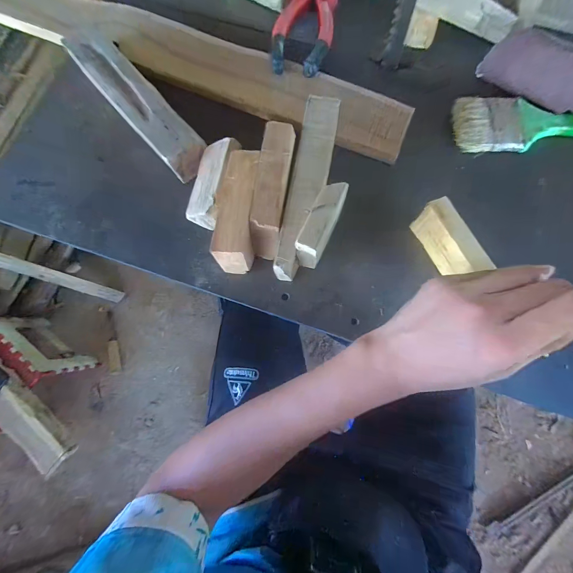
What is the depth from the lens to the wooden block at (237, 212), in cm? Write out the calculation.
Edges: (237, 150), (231, 273)
True size parallel to the image plane ≈ 11.1 cm
Size in the image = √((237 − 231)² + (273 − 150)²) = 123 px
Focal length ≈ 290 px
Depth = focal length × true size / size in the image = 290 × 11.1 / 123 = 26.2 cm
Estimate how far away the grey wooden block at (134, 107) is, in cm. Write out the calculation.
Edges: (69, 35), (196, 174)
True size parallel to the image plane ≈ 19.4 cm
Size in the image = √((196 − 69)² + (174 − 35)²) = 188 px
Depth = focal length × true size / size in the image = 290 × 19.4 / 188 = 29.9 cm
